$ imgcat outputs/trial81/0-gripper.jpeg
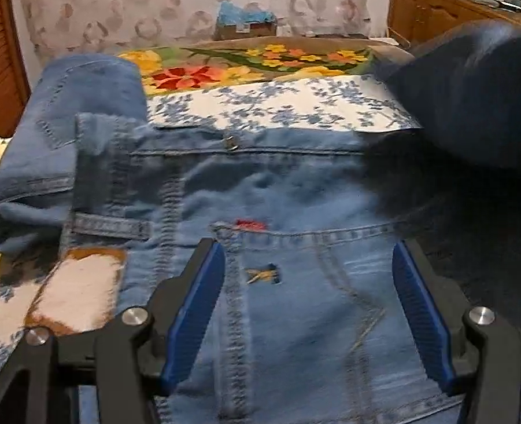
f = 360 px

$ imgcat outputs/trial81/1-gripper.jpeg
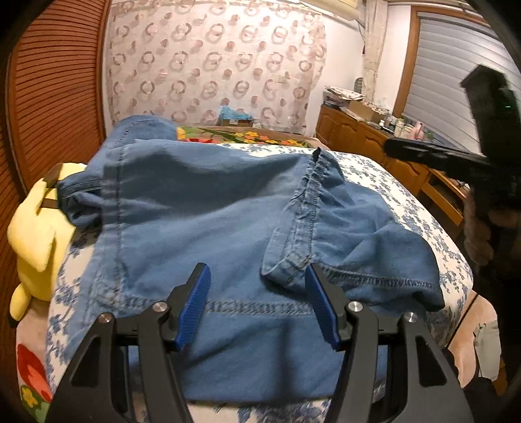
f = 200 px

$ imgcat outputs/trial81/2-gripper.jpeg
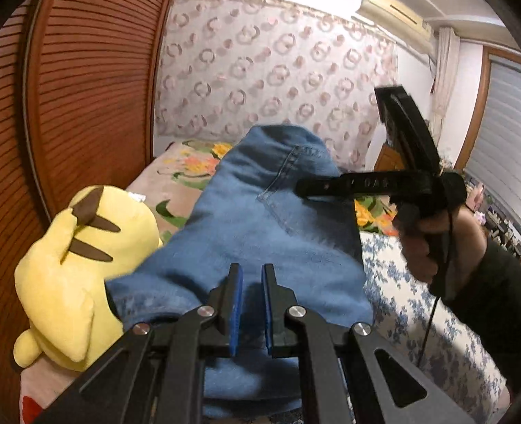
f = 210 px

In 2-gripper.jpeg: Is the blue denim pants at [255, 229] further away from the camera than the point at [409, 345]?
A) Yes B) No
B
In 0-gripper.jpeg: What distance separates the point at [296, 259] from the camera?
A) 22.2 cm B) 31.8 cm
A
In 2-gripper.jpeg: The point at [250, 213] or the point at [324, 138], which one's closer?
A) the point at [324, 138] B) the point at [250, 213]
B
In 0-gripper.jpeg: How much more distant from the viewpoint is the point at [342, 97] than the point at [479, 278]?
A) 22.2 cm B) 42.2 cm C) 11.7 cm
A
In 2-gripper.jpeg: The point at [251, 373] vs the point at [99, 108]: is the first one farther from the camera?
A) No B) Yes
A
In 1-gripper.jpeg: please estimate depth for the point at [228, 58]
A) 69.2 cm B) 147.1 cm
B
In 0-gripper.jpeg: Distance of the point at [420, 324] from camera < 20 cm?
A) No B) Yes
B
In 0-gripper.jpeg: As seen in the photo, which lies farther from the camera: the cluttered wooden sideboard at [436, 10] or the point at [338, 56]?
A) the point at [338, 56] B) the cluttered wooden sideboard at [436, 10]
B
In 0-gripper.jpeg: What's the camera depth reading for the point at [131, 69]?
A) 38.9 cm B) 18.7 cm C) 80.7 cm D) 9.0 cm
A
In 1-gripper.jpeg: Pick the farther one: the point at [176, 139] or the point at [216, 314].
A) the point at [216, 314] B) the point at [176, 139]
B
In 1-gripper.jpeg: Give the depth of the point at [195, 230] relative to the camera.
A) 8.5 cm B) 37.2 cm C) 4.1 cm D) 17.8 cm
D
